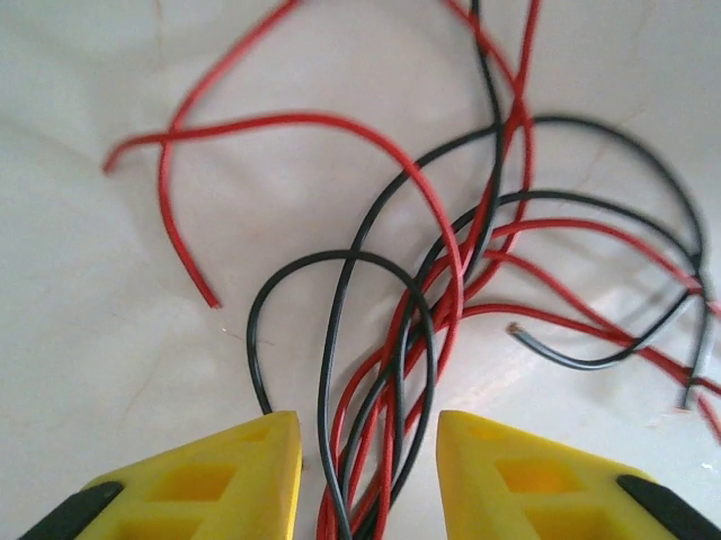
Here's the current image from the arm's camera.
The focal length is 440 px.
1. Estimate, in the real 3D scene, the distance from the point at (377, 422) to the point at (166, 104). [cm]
13.0 centimeters
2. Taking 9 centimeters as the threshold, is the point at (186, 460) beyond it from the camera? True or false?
False
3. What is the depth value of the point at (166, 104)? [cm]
14.4 centimeters
